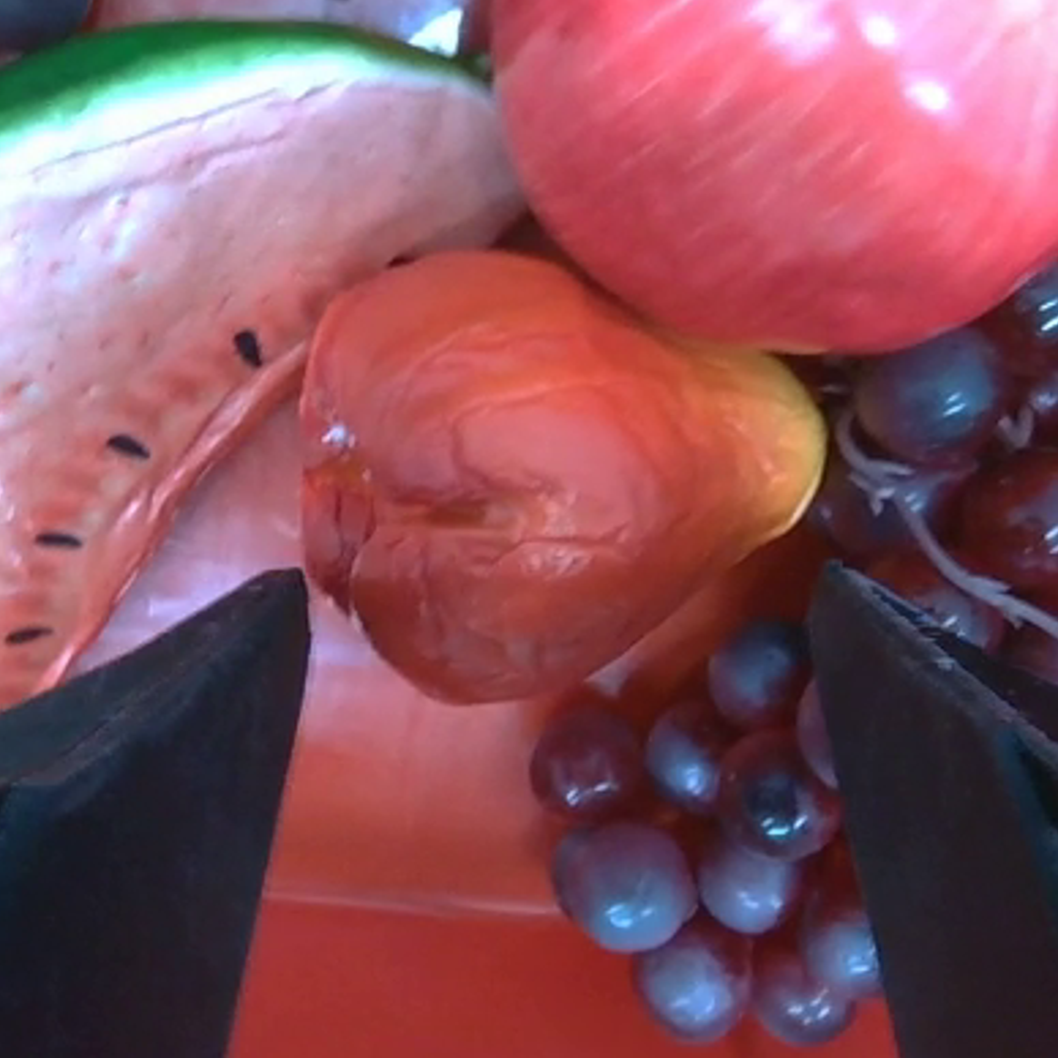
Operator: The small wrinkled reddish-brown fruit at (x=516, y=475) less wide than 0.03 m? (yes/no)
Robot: No
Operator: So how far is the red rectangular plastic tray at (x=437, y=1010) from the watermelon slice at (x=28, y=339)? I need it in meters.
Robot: 0.129 m
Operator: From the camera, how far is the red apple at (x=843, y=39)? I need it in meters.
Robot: 0.101 m
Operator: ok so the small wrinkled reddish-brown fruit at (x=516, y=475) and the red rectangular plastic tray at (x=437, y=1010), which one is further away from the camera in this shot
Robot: The red rectangular plastic tray
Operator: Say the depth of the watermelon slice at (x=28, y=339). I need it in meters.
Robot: 0.132 m
